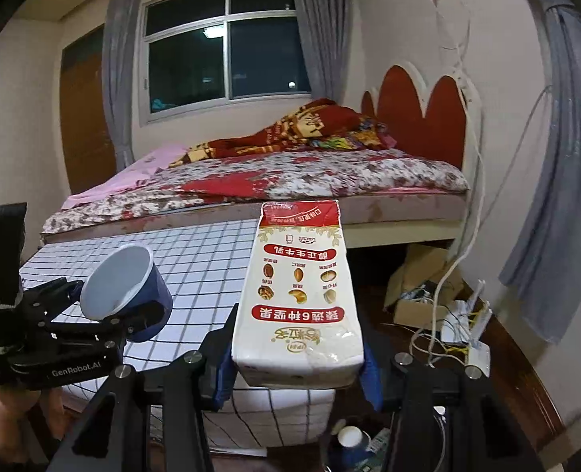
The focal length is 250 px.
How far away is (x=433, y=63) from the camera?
0.86 meters

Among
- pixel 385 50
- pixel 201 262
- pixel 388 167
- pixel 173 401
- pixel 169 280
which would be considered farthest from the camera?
pixel 385 50

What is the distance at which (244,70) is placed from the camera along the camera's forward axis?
181.5 cm

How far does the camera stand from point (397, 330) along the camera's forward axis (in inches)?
31.83

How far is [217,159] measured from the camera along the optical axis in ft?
4.57

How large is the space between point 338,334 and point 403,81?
5.028 ft

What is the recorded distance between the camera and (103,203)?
2.488 feet

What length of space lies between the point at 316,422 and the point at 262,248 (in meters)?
0.31

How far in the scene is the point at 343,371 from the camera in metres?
0.09

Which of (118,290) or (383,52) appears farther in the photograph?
(383,52)

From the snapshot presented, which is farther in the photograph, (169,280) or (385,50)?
(385,50)

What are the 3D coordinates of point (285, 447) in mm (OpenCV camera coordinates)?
(-15, 468, 394)

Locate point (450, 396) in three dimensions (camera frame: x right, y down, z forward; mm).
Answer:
(58, 57, 60)

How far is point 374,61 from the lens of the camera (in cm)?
151.8

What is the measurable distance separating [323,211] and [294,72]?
225.2 cm

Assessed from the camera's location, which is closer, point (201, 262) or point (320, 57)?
point (201, 262)

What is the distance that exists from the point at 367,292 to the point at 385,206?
413 millimetres

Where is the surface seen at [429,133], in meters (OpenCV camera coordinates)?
(0.676, -0.512, 0.989)

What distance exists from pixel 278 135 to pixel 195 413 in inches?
66.58

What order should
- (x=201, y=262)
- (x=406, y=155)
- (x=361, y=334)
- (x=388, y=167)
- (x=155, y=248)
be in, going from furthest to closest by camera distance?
(x=406, y=155) > (x=388, y=167) > (x=155, y=248) > (x=201, y=262) > (x=361, y=334)

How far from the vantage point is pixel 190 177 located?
3.167ft

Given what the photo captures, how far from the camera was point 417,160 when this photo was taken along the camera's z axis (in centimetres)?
81.0

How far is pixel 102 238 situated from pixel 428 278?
1.34 m
